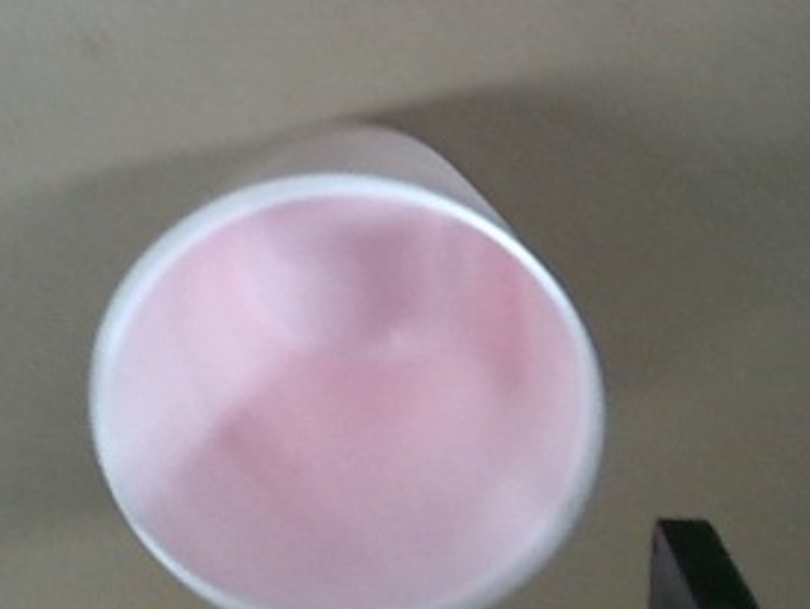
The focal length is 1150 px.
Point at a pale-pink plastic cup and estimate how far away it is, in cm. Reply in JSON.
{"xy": [350, 385], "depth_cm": 25.5}
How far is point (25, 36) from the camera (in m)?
0.246
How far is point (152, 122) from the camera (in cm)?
25.1
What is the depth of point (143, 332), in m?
0.192
